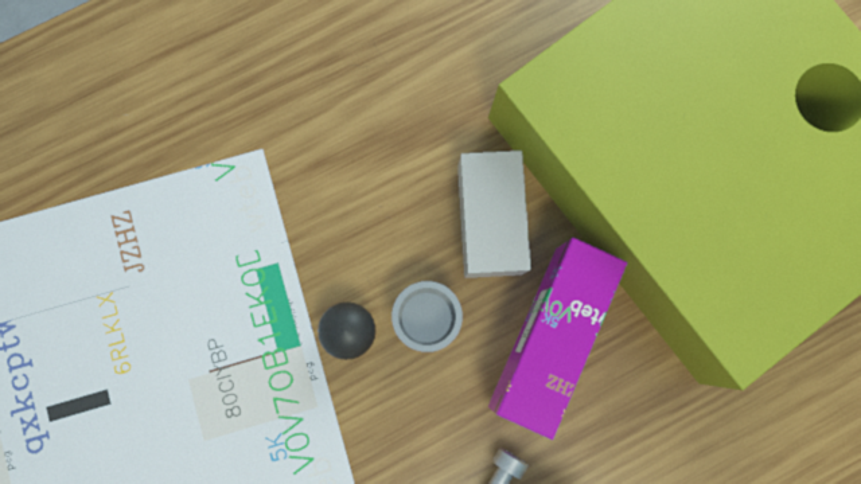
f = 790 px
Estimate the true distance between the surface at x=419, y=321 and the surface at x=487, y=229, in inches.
2.8

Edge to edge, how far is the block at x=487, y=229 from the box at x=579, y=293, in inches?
0.5

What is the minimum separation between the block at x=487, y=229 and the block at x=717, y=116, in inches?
0.2

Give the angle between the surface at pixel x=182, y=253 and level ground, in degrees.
0

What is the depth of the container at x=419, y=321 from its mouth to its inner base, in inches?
0.9

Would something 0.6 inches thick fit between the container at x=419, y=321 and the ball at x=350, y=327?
No

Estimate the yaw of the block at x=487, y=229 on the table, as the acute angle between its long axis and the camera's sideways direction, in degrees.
87

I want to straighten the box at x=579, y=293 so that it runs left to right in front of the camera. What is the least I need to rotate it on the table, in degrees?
66

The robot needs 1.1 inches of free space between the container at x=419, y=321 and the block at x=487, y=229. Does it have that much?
No

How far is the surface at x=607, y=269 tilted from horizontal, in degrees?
0

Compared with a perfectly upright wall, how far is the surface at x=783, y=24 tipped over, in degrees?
90

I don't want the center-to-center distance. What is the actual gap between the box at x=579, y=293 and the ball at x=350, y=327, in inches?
3.0

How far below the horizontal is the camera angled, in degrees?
83

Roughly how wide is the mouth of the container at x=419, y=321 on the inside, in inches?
1.3

